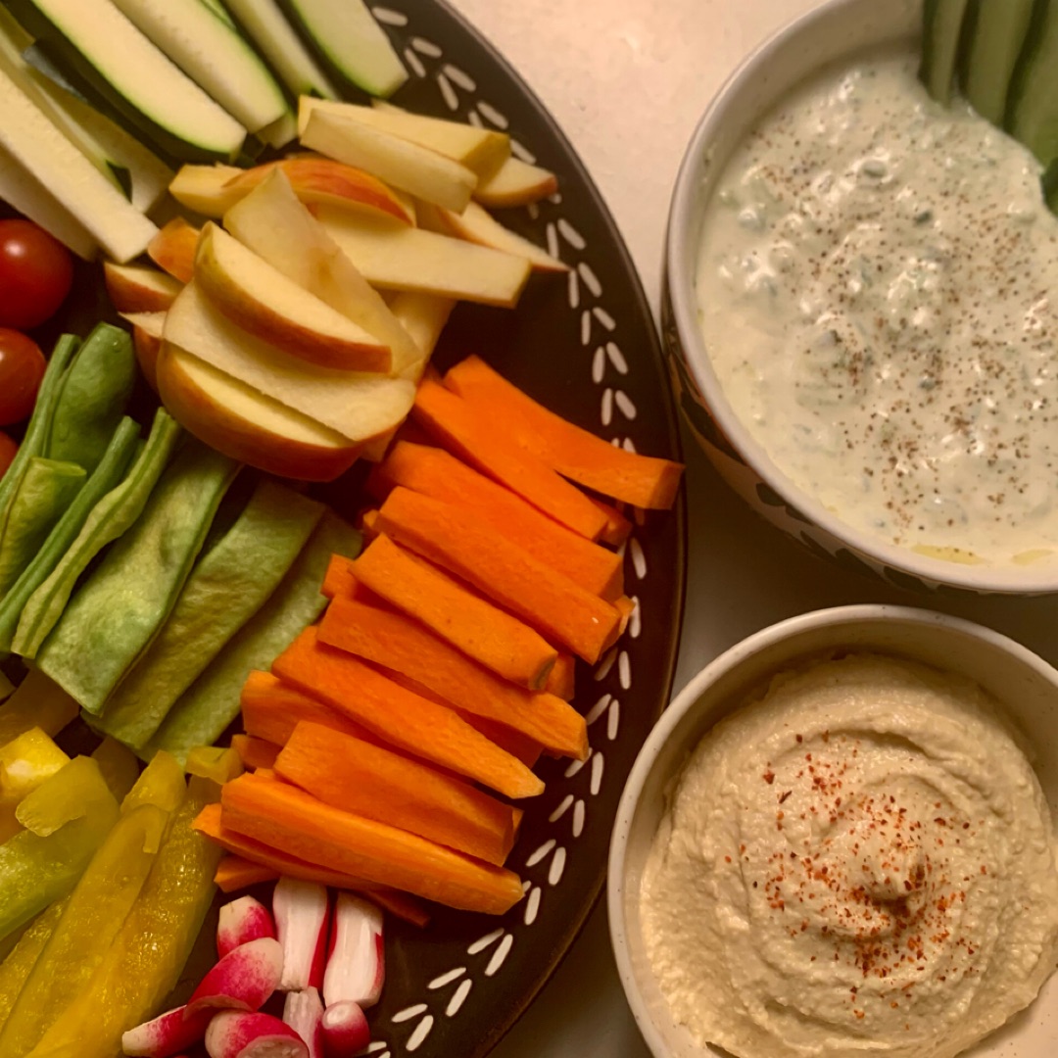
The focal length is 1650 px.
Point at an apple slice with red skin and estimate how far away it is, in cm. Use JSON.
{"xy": [249, 422], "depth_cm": 43.8}
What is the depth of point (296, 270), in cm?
44.7
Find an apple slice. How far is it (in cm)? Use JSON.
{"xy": [287, 371], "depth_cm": 44.6}
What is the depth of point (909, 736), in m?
0.44
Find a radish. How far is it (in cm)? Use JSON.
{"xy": [355, 953], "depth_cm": 46.1}
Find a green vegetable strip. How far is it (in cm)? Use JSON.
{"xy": [213, 607], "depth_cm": 45.8}
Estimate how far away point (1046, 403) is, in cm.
43.4
